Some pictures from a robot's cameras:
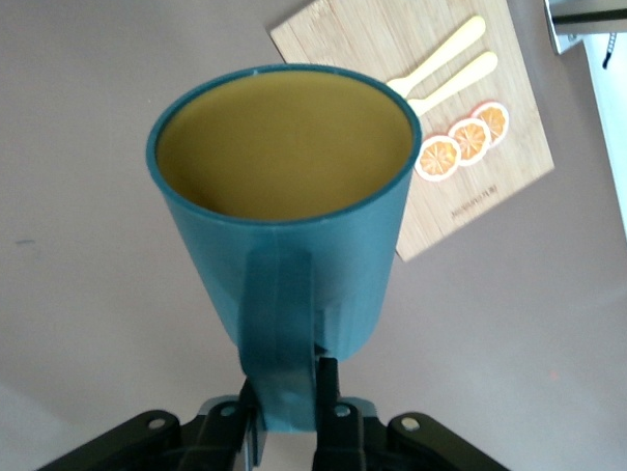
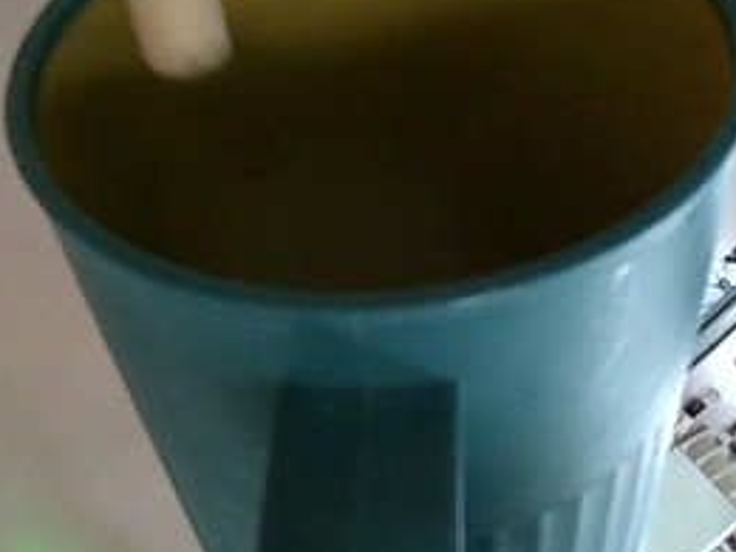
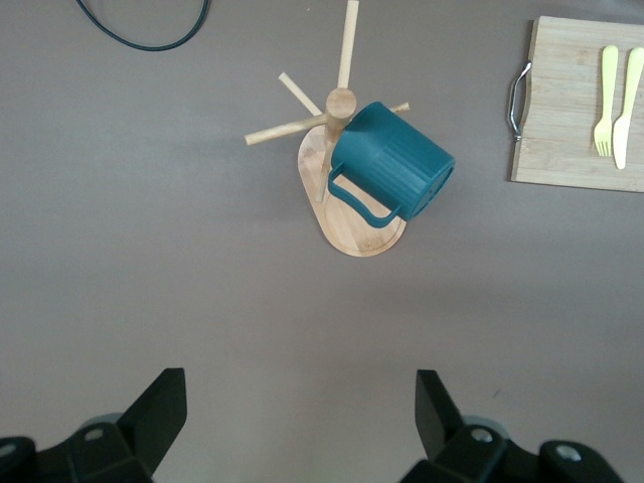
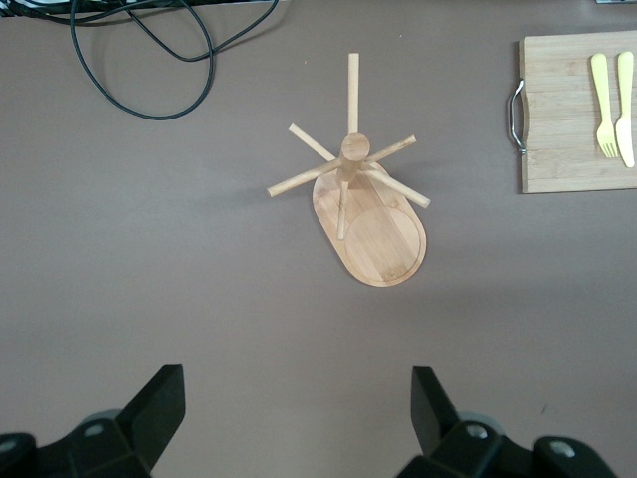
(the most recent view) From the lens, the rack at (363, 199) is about 61 cm away.
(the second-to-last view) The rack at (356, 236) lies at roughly 61 cm from the camera.
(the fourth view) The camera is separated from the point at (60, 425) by 65 cm.
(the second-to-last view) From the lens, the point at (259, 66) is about 58 cm away.
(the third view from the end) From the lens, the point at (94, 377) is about 72 cm away.
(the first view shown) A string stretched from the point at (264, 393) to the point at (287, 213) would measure 9 cm.
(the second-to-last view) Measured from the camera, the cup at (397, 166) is 36 cm away.
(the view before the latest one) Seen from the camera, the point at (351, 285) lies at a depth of 63 cm.
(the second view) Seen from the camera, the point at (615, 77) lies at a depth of 15 cm.
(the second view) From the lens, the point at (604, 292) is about 10 cm away.
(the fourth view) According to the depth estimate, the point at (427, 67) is 61 cm from the camera.
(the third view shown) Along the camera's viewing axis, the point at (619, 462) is 69 cm out.
